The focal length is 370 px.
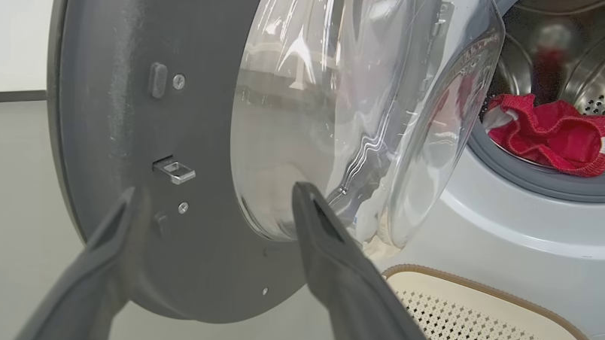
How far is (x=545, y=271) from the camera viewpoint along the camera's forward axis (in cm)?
57.2

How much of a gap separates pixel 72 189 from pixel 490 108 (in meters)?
0.613

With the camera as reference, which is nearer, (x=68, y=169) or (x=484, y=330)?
(x=68, y=169)

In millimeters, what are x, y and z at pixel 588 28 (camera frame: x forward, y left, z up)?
(699, -499, 250)

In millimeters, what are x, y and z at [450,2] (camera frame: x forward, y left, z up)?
(262, -101, 115)

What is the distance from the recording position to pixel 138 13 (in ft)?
0.389

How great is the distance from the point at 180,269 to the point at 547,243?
1.794ft

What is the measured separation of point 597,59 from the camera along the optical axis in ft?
2.358

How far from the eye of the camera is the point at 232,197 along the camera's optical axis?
0.215 meters

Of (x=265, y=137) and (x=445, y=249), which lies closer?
(x=265, y=137)

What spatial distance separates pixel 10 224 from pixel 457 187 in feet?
2.758

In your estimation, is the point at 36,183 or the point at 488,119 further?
the point at 36,183

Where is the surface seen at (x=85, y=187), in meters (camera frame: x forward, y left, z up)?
(0.132, 0.084, -0.008)

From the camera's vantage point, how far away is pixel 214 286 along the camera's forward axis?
0.218m

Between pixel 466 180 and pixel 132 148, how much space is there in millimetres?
525

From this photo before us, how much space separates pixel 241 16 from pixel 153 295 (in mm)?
142

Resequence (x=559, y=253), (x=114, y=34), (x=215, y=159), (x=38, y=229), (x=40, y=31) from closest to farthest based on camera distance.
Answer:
(x=114, y=34) < (x=215, y=159) < (x=559, y=253) < (x=38, y=229) < (x=40, y=31)

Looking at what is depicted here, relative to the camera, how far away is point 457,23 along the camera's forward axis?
0.896 feet

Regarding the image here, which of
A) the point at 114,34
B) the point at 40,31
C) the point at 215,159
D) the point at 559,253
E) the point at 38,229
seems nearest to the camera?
the point at 114,34

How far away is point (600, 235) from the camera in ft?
1.782

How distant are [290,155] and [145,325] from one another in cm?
49.9

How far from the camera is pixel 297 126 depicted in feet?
0.696

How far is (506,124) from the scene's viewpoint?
1.973 ft
